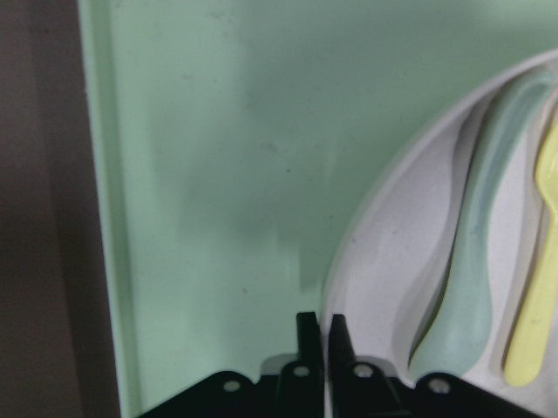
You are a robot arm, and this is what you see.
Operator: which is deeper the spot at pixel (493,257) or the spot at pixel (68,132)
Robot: It would be the spot at pixel (493,257).
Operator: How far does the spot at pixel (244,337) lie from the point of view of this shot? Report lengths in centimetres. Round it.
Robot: Its depth is about 18 centimeters.
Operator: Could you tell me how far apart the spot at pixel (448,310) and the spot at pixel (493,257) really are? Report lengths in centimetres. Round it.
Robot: Looks like 3 centimeters.
